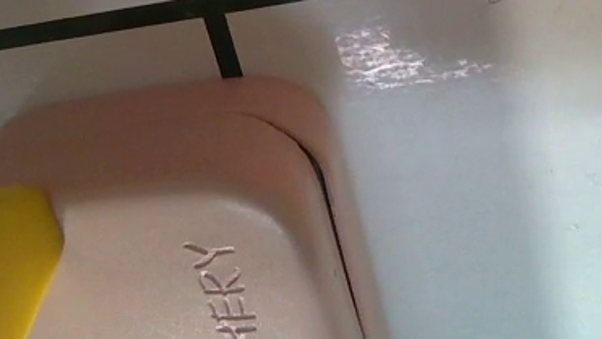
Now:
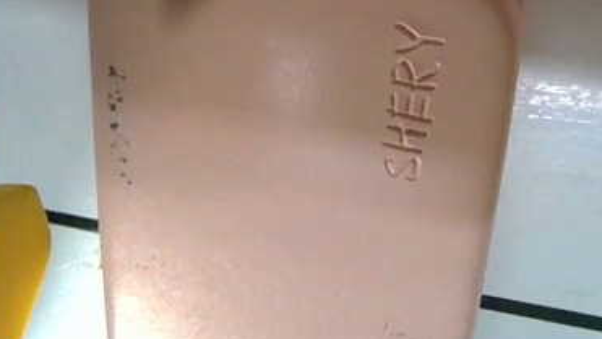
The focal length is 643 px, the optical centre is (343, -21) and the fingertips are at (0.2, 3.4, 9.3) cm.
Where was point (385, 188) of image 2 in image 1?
out of view
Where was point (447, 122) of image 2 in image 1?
[269, 314]
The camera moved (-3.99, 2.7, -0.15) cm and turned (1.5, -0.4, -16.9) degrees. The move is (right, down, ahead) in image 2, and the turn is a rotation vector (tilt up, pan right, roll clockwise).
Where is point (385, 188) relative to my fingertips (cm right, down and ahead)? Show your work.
In image 1: out of view, so can't triangulate
Depth ≈ 10.3 cm
Right of the camera = (x - centre x) * depth / focal length = (385 - 343) * 10.3 / 643 = 0.7 cm
Down from the camera = (y - centre y) * depth / focal length = (188 - (-21)) * 10.3 / 643 = 3.3 cm
Offset = (right, down, depth) - fingertips = (0.7, 3.3, 10.3) - (0.2, 3.4, 9.3) = (0.5, -0.1, 1.0) cm
Is that point where the fingertips would close? maybe
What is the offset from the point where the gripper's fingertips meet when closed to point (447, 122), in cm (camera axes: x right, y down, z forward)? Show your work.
In image 1: (269, 314)
Lens distortion: small
With the camera's turn undone = (269, 314) rotated by (-1.5, 0.4, 16.9) degrees = (175, 299)
Disparity in x = 175 - 447 = -272 px
Pixels from centre = 175 - 343 = -168 px
Depth = (focal length * move right - pixels from centre * move ahead) / disparity = (643 * (-3.99) - (-168) * (-0.15)) / (-272) = (-2565.57 - 25.2) / (-272) = -2590.77 / (-272) = 9.5 cm
Right of the camera = (x - centre x) * depth / focal length = (447 - 343) * 9.5 / 643 = 1.5 cm
Down from the camera = (y - centre y) * depth / focal length = (122 - (-21)) * 9.5 / 643 = 2.1 cm
Offset = (right, down, depth) - fingertips = (1.5, 2.1, 9.5) - (0.2, 3.4, 9.3) = (1.3, -1.3, 0.2) cm
Is that point where the fingertips would close? maybe
